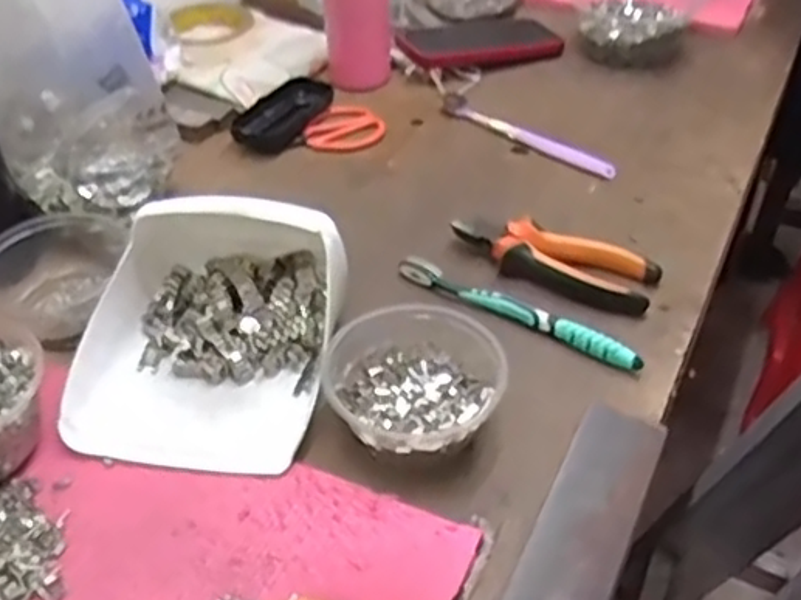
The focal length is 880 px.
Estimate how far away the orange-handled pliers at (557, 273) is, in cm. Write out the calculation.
Edges: (451, 228), (648, 299)
Actual span across the line of sight ≈ 15.4 cm
Span in pixels = √((648 - 451)² + (299 - 228)²) = 209 px
Depth = focal length × actual span / span in pixels = 880 × 15.4 / 209 = 64.8 cm
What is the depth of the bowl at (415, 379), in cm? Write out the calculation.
Edges: (322, 378), (508, 378)
Actual span across the line of sight ≈ 11.3 cm
Span in pixels = 508 - 322 = 186 px
Depth = focal length × actual span / span in pixels = 880 × 11.3 / 186 = 53.5 cm
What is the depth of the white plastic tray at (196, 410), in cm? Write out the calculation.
Edges: (82, 334), (331, 334)
Actual span across the line of sight ≈ 15.8 cm
Span in pixels = 331 - 82 = 249 px
Depth = focal length × actual span / span in pixels = 880 × 15.8 / 249 = 55.8 cm
